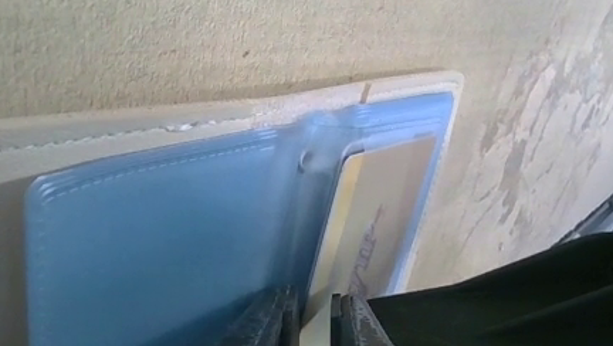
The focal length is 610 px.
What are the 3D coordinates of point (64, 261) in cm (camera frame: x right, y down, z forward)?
(-3.9, 1.4, 10.1)

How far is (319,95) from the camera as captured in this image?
14.7 centimetres

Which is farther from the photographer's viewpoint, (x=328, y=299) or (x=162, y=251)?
(x=328, y=299)

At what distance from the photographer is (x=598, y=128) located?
419 mm

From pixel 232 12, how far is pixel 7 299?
0.064 meters

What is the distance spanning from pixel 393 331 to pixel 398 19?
0.281ft

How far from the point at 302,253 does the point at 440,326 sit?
4.5 centimetres

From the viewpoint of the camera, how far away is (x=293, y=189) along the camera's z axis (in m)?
0.143

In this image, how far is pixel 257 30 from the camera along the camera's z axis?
5.01 inches

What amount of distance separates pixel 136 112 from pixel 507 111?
191 mm

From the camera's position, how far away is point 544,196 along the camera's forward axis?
0.360m

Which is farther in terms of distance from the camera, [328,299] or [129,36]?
[328,299]

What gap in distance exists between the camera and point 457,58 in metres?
0.205

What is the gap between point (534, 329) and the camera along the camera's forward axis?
5.98 inches

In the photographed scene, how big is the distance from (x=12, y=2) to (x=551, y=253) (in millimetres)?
143

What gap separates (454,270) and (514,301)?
10.4 centimetres

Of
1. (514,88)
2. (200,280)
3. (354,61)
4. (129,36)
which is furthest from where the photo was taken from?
(514,88)

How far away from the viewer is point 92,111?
0.103 m

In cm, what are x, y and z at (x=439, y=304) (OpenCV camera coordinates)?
(3.8, 3.8, 17.2)

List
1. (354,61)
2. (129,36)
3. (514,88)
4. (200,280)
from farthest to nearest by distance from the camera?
(514,88) → (354,61) → (200,280) → (129,36)

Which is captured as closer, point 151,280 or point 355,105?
point 151,280

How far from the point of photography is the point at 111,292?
0.109 m

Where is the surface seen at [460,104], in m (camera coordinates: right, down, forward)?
(0.056, -0.025, 0.218)
